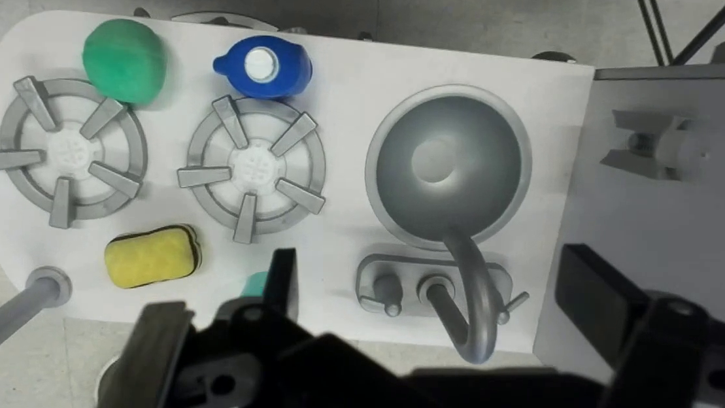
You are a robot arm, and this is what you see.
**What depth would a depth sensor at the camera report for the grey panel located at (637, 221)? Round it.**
About 38cm.

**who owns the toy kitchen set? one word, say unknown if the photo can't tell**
Unknown

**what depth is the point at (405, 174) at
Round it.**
About 48cm.

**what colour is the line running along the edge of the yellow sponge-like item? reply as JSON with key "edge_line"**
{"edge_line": "black"}

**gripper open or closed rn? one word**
Open

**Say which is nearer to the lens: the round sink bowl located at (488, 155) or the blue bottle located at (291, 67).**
The blue bottle.

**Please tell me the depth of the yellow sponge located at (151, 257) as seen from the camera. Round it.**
About 45cm.

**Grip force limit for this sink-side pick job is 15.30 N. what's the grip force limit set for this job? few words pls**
15.30 N

